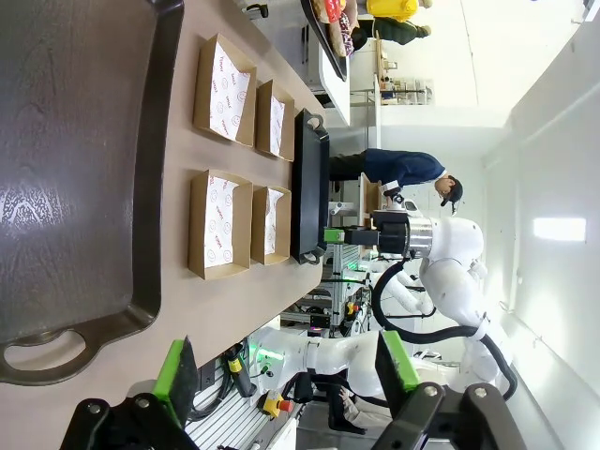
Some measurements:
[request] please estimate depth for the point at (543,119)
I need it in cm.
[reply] ~258.8 centimeters
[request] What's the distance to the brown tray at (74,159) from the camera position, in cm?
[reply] ~24.8 centimeters
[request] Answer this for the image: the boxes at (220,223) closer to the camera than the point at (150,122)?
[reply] No
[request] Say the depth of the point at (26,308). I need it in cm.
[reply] ~20.3 centimeters
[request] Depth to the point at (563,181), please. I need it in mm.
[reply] ~2317 millimeters
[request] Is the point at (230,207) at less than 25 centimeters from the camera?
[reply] No
